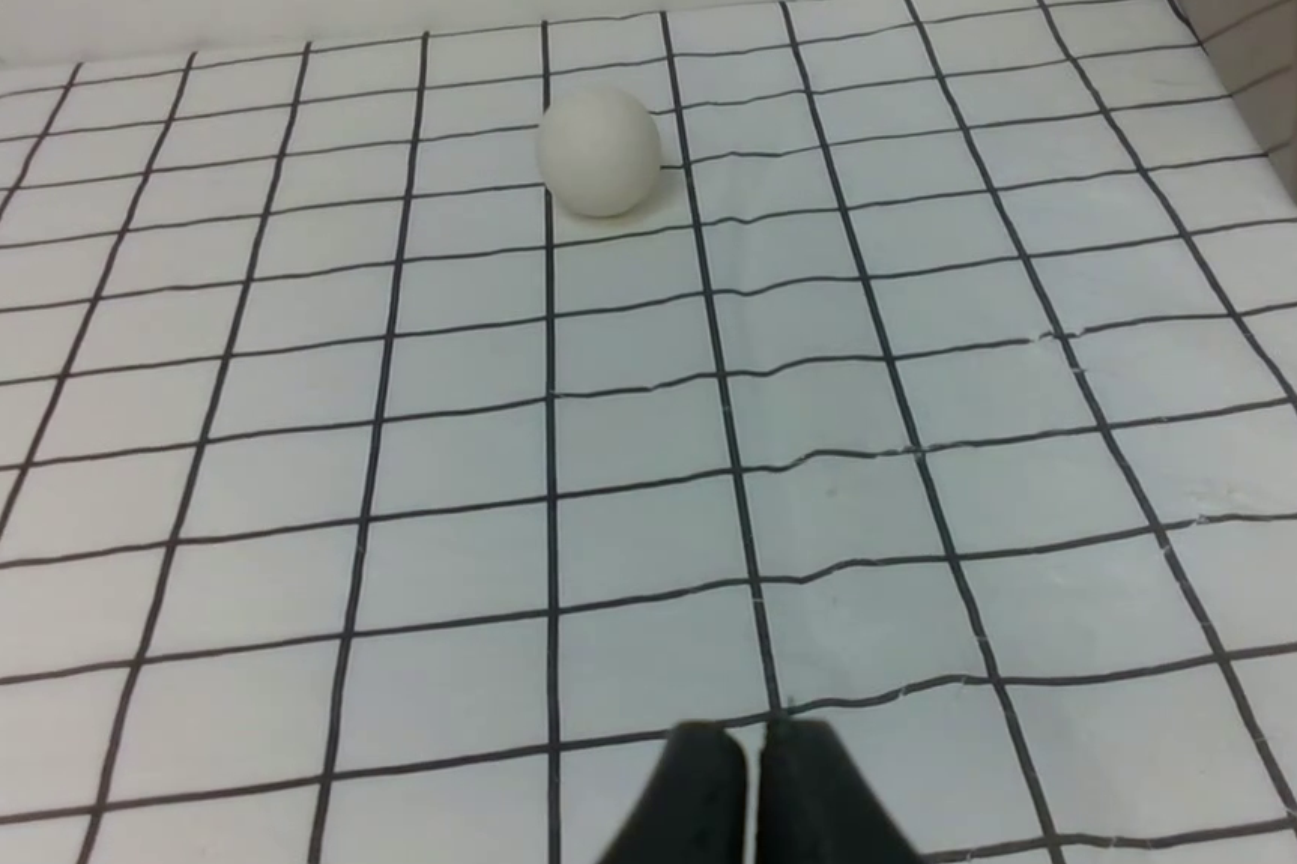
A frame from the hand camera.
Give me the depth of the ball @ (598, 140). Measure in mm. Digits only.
421
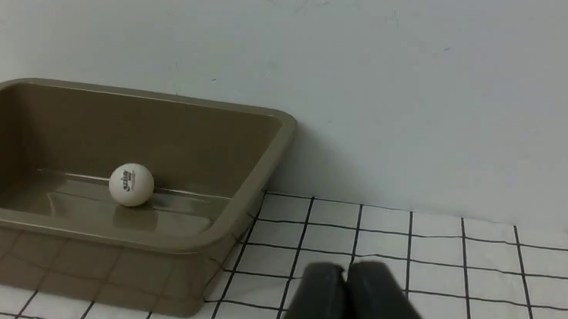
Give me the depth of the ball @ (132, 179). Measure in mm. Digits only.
661
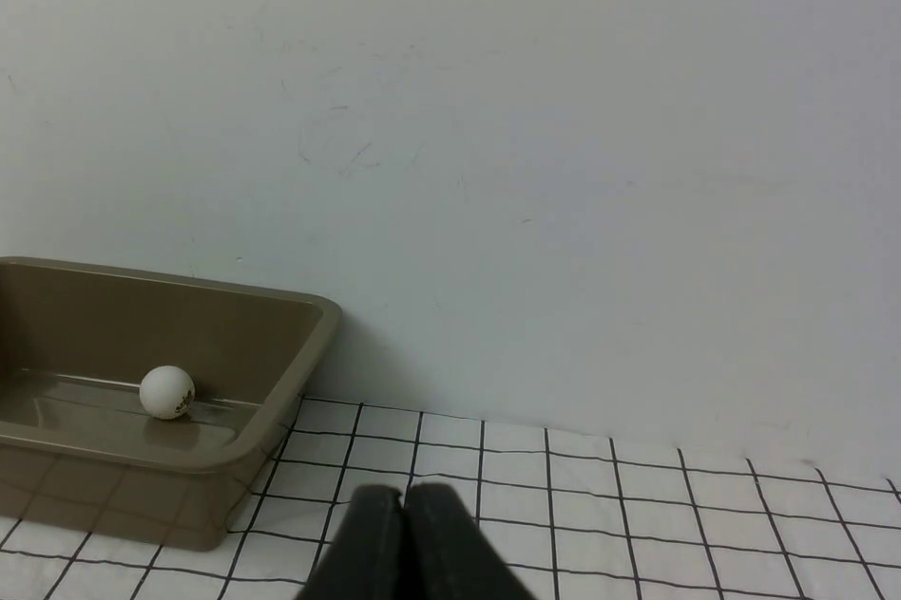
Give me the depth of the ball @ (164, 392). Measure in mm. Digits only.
656
